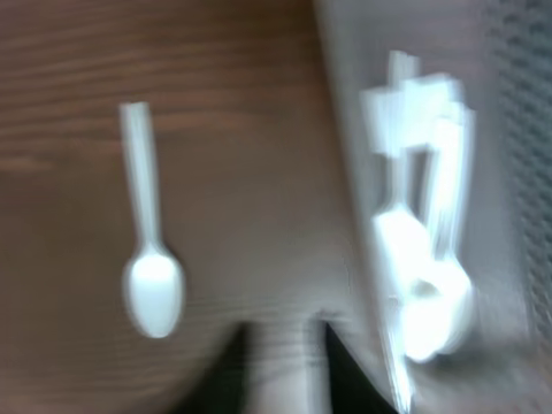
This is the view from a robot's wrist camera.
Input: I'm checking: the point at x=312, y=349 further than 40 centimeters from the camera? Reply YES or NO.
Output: NO
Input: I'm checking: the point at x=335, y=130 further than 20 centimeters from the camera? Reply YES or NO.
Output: YES
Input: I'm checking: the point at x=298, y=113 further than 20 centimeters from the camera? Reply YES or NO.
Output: YES
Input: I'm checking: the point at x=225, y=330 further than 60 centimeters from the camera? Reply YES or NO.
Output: NO
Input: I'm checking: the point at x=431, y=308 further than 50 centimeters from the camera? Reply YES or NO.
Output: NO
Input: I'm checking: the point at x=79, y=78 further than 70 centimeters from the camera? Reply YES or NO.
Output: NO
